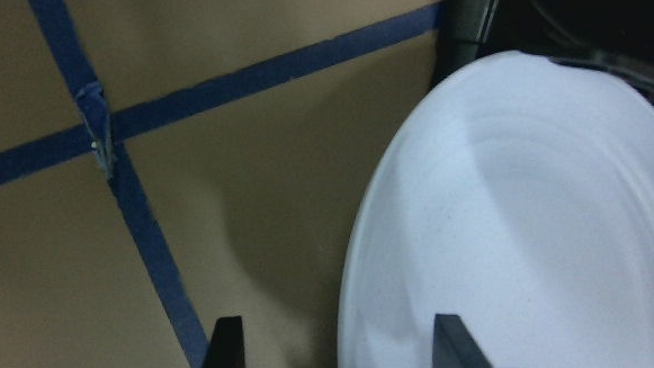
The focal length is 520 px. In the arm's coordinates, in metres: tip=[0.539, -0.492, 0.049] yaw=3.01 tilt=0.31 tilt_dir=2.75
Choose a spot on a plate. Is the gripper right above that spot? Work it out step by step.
Plate: pixel (504, 217)
Where the gripper would land: (291, 279)
Gap right in the image ≈ 0.082 m
Gap up in the image ≈ 0.022 m
Image right, in the arm's axes = (cos(yaw), sin(yaw)) = (cos(3.01), sin(3.01)) = (-0.991, 0.131)
Image up, in the arm's axes = (-sin(yaw), cos(yaw)) = (-0.131, -0.991)
Move = gap right × image right + gap up × image up = 0.082 × (-0.991, 0.131) + 0.022 × (-0.131, -0.991) = (-0.084, -0.011) m
Goal = tip + move = (0.539, -0.492) + (-0.084, -0.011) = (0.455, -0.503) m
Length of the move = √((-0.084)² + (-0.011)²) = 0.085 m
Lined up (within 0.02 m)? 0.085 ≥ 0.02, so no
